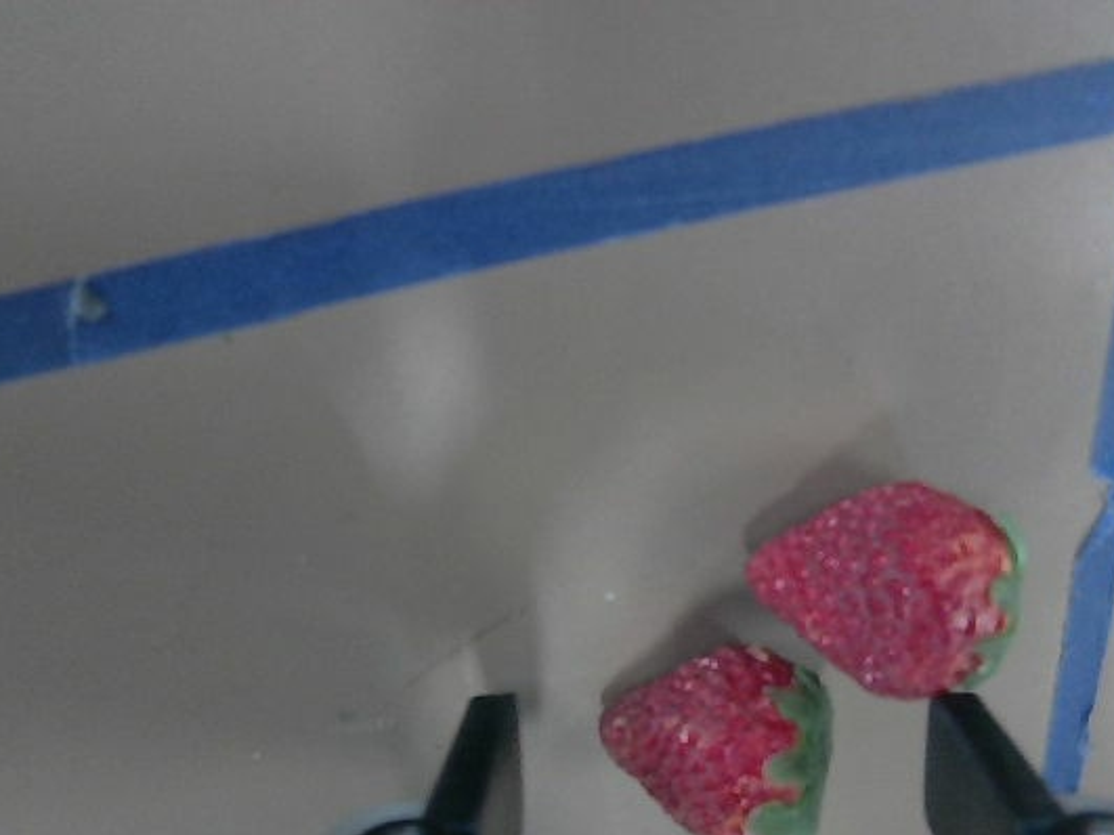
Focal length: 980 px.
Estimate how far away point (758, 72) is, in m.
0.11
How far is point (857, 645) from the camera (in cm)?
13.9
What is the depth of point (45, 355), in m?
0.11
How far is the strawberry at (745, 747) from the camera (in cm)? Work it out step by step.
Actual size ≈ 3.1 cm
Edges: (668, 673), (816, 816)
Size in pixels = sqrt((816 - 668)^2 + (816 - 673)^2) = 206 px
Distance from the camera = focal length * actual size / size in pixels = 980 * 3.1 / 206 = 14.7 cm
